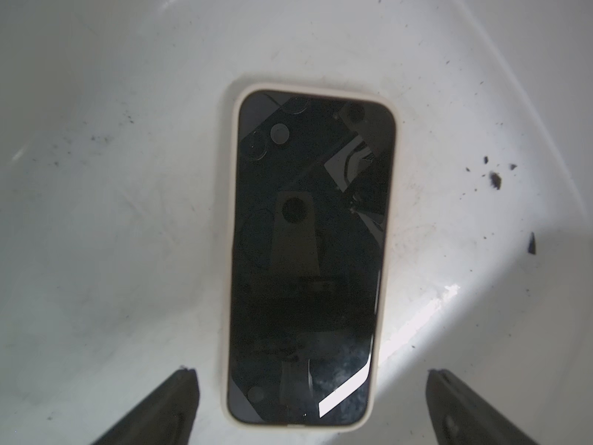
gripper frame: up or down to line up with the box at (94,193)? up
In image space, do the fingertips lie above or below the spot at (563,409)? above
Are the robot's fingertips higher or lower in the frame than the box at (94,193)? lower
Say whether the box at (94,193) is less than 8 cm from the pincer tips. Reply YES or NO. NO
